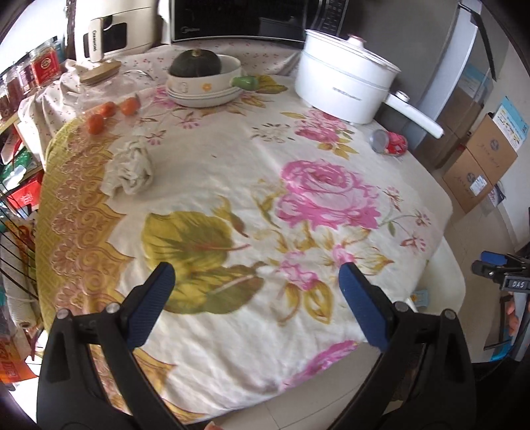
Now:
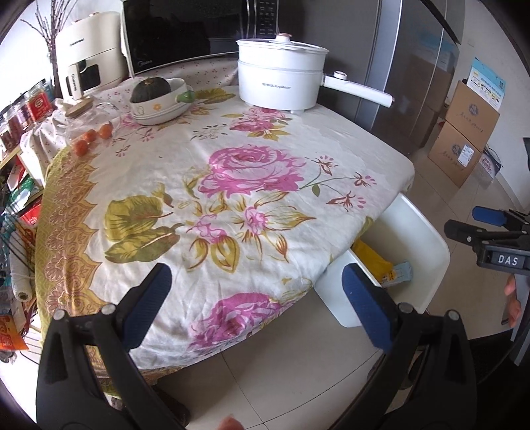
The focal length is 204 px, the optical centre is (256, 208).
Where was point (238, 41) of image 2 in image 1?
[309, 32]
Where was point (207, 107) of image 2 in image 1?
[260, 97]
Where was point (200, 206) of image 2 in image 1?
[283, 239]
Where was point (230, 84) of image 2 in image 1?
[278, 74]
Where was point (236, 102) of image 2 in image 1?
[291, 98]
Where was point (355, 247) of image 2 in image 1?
hidden
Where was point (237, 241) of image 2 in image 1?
[329, 287]
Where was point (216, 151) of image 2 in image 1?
[289, 162]
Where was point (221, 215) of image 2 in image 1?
[310, 253]
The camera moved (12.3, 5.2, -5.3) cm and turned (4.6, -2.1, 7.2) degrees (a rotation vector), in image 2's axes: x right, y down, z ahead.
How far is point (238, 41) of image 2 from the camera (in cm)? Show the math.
Same point in image 1: (309, 32)
Lens distortion: too large to triangulate
Estimated depth ≈ 36.5 cm
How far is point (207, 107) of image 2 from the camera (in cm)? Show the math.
Same point in image 1: (260, 97)
Lens distortion: too large to triangulate
Estimated depth ≈ 47.8 cm
